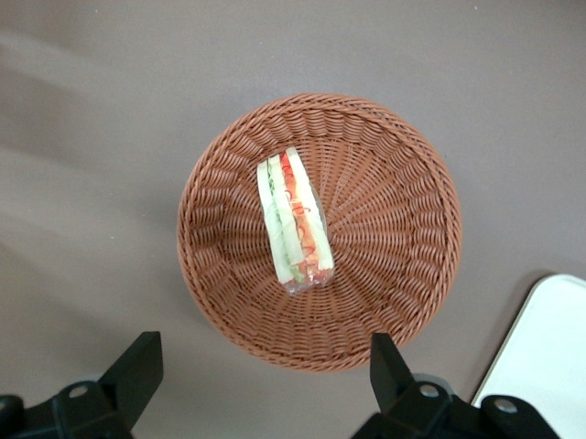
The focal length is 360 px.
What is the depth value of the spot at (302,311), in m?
Somewhere near 0.420 metres.
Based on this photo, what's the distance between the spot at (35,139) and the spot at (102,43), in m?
About 0.137 metres apart.
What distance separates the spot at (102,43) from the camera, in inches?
It's roughly 15.6 inches from the lens.
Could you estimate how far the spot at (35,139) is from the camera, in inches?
Looks like 16.3 inches.
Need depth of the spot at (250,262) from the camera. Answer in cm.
Close to 41.3 centimetres.
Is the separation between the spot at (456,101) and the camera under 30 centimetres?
nope
